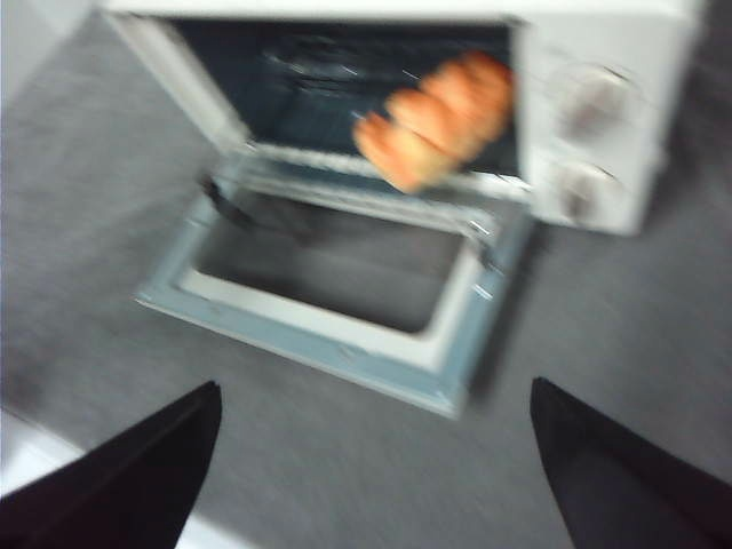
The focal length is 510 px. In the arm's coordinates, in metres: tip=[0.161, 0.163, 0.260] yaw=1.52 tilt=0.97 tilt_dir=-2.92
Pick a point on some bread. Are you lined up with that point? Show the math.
Bread: pixel (440, 114)
Where the gripper would land if lowered vertically: (520, 516)
Gap right in the image ~ -0.001 m
Gap up in the image ~ 0.213 m
Image right, in the arm's axes = (cos(yaw), sin(yaw)) = (cos(1.52), sin(1.52)) = (0.051, 0.999)
Image up, in the arm's axes = (-sin(yaw), cos(yaw)) = (-0.999, 0.051)
Move = gap right * image right + gap up * image up = -0.001 * (0.051, 0.999) + 0.213 * (-0.999, 0.051) = (-0.213, 0.010) m
Target = tip + move = (0.161, 0.163) + (-0.213, 0.010) = (-0.052, 0.173) m
Length of the move = sqrt((-0.213)**2 + 0.010**2) = 0.213 m
Lined up (within 0.02 m)? 0.213 >= 0.02, so no
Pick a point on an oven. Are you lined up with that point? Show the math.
Oven: pixel (606, 104)
Where the gripper would land if lowered vertically: (520, 516)
Gap right in the image ~ 0.086 m
Gap up in the image ~ 0.170 m
Image right, in the arm's axes = (cos(yaw), sin(yaw)) = (cos(1.52), sin(1.52)) = (0.051, 0.999)
Image up, in the arm's axes = (-sin(yaw), cos(yaw)) = (-0.999, 0.051)
Move = gap right * image right + gap up * image up = 0.086 * (0.051, 0.999) + 0.170 * (-0.999, 0.051) = (-0.165, 0.095) m
Target = tip + move = (0.161, 0.163) + (-0.165, 0.095) = (-0.004, 0.258) m
Length of the move = sqrt((-0.165)**2 + 0.095**2) = 0.190 m
Lined up (within 0.02 m)? 0.190 >= 0.02, so no
